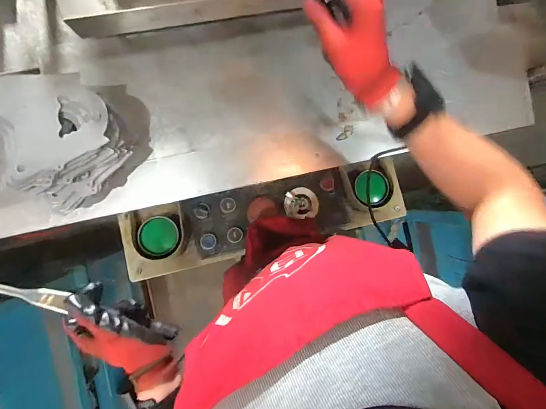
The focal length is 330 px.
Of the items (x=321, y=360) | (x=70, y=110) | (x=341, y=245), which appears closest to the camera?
(x=321, y=360)

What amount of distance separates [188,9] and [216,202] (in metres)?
0.320

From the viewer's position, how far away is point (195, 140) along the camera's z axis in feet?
1.833

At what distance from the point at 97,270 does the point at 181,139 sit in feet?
2.152

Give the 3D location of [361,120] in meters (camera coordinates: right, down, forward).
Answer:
(0.156, -0.148, 0.562)

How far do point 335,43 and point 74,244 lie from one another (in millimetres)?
1225

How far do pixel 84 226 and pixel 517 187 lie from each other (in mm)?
1314

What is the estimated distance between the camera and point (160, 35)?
21.23 inches

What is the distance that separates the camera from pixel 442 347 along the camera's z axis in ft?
0.656

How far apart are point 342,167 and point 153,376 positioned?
0.467 meters

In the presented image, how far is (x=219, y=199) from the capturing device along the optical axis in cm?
63.0

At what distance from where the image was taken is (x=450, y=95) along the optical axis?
2.038 ft

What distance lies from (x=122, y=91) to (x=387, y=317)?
523mm

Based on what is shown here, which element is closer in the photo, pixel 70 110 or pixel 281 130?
pixel 70 110

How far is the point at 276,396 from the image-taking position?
0.739 feet

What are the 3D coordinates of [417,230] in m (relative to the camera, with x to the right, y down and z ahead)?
(0.413, 0.074, 0.903)

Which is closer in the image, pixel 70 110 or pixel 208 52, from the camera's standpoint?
pixel 70 110

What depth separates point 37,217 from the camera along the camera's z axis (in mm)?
541

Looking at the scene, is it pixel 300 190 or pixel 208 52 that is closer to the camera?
pixel 208 52

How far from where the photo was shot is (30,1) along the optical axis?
0.526 m

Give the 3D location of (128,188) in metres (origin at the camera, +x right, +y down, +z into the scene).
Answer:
(-0.232, -0.026, 0.550)

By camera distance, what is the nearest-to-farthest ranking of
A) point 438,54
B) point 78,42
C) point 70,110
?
point 70,110
point 78,42
point 438,54

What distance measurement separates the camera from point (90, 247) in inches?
49.42
